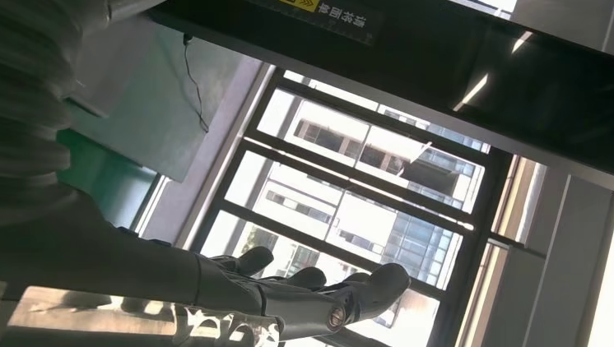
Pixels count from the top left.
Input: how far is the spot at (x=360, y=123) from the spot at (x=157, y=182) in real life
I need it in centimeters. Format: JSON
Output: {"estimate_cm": 226.2}
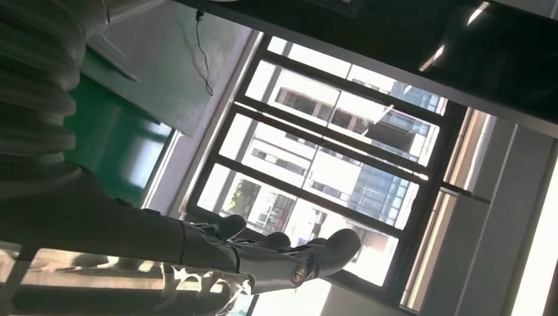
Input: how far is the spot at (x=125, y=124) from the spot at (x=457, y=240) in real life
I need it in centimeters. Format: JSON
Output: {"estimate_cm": 248.3}
